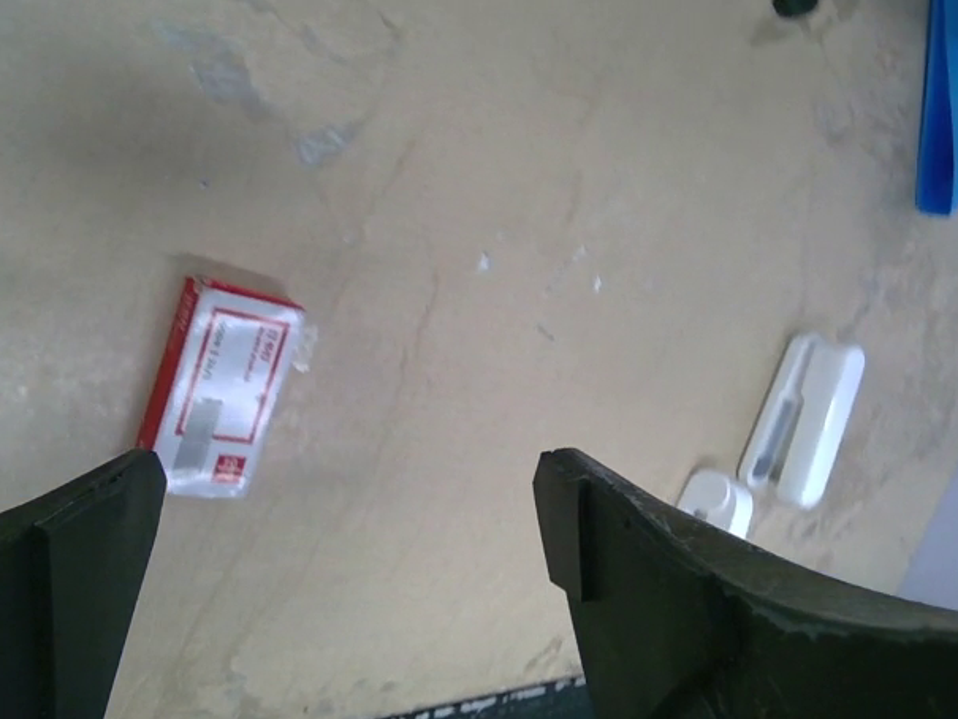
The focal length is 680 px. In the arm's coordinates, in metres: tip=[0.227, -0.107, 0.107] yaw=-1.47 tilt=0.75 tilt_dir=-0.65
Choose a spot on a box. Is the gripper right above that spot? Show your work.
Box: at (236, 325)
Spot straight below the gripper: (227, 359)
Error right in the image ≈ 0.004 m
Error up in the image ≈ 0.011 m
Image right, in the arm's axes = (cos(yaw), sin(yaw)) = (cos(-1.47), sin(-1.47)) = (0.101, -0.995)
Image up, in the arm's axes = (-sin(yaw), cos(yaw)) = (0.995, 0.101)
Move = error right × image right + error up × image up = 0.004 × (0.101, -0.995) + 0.011 × (0.995, 0.101) = (0.011, -0.003) m
New position = tip + move = (0.227, -0.107) + (0.011, -0.003) = (0.238, -0.110) m
Length of the move = √(0.011² + (-0.003)²) = 0.011 m
Lined up (within 0.02 m)? 0.011 < 0.02, so yes
